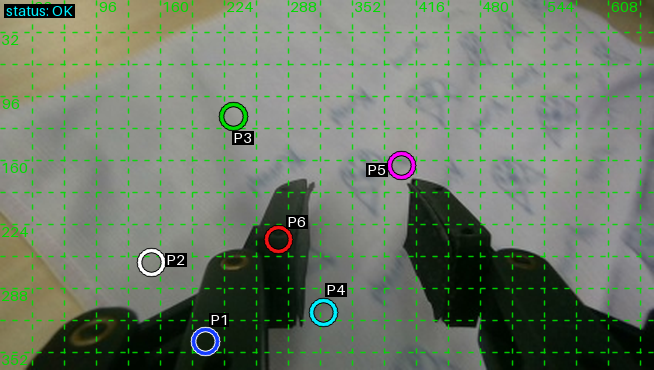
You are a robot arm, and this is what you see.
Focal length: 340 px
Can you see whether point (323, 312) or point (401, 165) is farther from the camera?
Point (401, 165)
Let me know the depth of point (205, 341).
~4.8 cm
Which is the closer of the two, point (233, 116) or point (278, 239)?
Point (278, 239)
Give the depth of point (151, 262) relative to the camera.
~11.3 cm
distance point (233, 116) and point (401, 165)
~7.9 cm
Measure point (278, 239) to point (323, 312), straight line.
~5.8 cm
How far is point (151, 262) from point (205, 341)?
~7.8 cm
